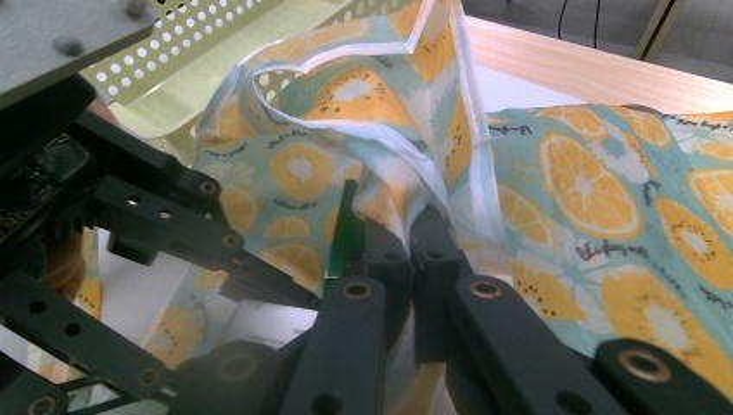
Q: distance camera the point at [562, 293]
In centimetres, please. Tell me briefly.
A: Roughly 17.3 cm from the viewpoint.
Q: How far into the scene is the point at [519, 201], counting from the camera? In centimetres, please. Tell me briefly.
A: Close to 18.8 cm.
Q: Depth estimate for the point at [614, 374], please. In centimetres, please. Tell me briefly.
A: Approximately 5.2 cm.
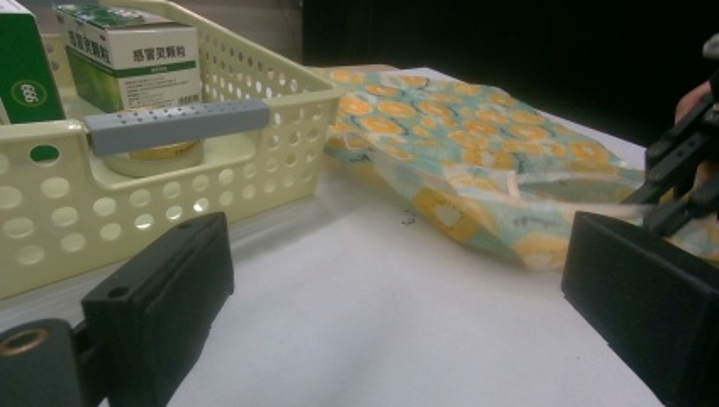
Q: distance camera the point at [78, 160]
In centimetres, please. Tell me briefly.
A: Roughly 15.0 cm from the viewpoint.
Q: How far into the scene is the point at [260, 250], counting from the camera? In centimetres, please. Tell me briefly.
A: Close to 22.1 cm.
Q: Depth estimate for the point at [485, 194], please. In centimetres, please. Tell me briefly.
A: Approximately 24.1 cm.
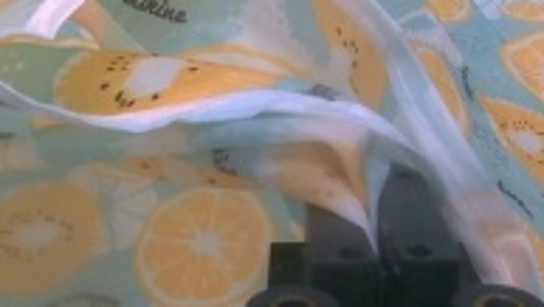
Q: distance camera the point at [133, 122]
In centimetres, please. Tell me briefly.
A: Roughly 14.0 cm from the viewpoint.
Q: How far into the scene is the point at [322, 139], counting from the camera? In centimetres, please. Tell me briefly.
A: Close to 12.1 cm.
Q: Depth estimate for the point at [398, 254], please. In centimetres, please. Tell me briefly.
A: Approximately 8.0 cm.
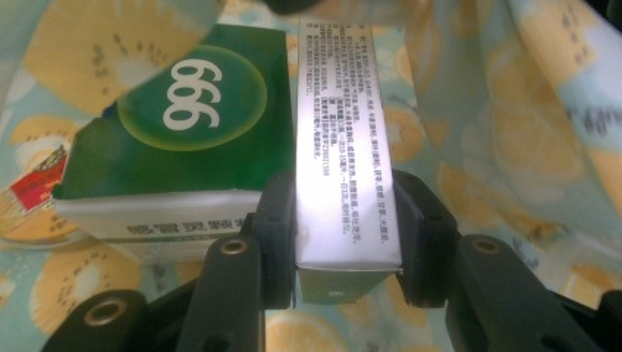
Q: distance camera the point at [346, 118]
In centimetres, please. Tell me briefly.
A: Roughly 9.7 cm from the viewpoint.
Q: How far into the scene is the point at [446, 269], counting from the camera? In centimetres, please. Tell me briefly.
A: Close to 7.1 cm.
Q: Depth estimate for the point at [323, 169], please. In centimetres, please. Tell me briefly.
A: Approximately 8.6 cm.
